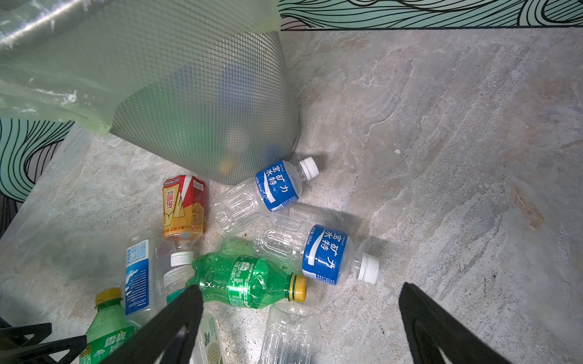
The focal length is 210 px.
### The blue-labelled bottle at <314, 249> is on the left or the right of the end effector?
The answer is right.

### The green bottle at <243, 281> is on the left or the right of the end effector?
The answer is left.

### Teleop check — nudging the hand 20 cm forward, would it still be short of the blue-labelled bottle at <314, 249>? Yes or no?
No.

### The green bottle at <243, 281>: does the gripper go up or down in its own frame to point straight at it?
Move the gripper down.

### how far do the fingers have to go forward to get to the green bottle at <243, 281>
11.4 cm in the pointing direction.

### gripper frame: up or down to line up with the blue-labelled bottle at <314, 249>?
You'd move down.

